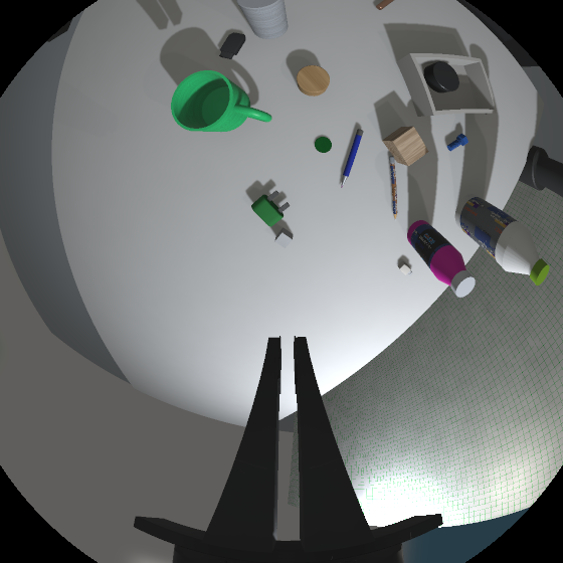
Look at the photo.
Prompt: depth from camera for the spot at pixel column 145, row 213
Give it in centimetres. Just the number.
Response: 29.7

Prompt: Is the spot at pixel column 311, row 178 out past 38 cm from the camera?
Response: No

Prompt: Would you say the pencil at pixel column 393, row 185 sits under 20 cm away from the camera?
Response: No

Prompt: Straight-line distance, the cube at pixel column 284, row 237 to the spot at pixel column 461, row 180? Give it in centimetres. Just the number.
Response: 30.3

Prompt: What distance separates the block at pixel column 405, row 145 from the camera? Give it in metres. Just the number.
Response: 0.177

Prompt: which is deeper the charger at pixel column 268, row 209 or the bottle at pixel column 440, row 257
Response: charger

